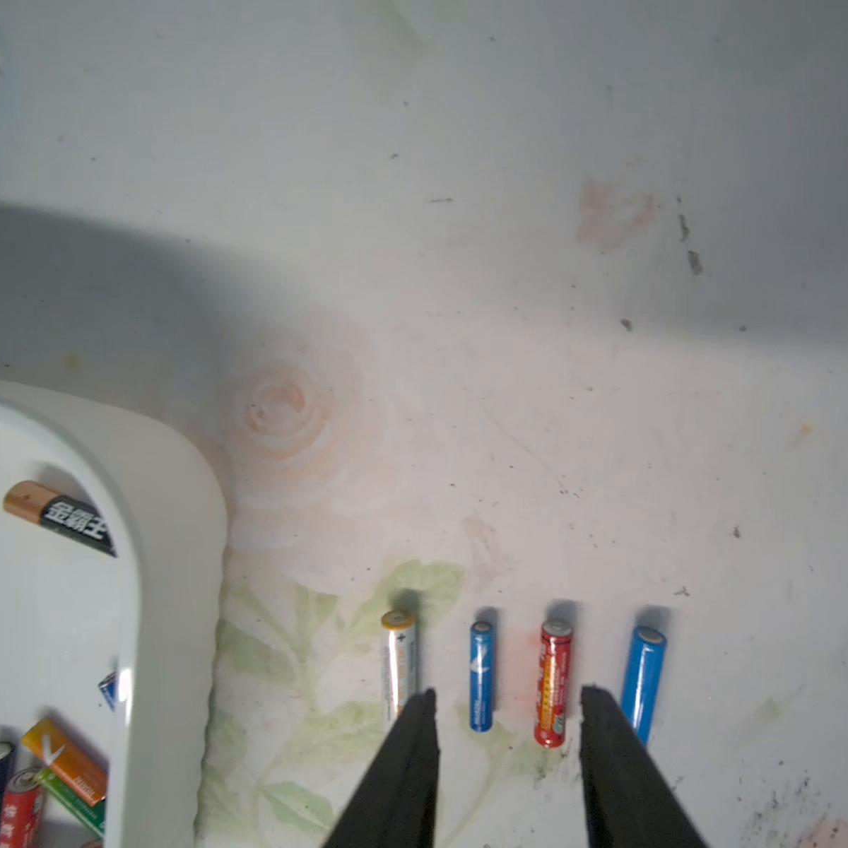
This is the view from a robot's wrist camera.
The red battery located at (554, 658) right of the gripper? Yes
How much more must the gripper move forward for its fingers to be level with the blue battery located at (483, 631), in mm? 83 millimeters
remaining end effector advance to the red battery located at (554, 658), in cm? 7.6 centimeters
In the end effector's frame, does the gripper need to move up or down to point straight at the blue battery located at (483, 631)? Down
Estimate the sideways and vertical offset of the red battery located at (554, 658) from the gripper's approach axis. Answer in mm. 24 millimeters right, 77 millimeters down
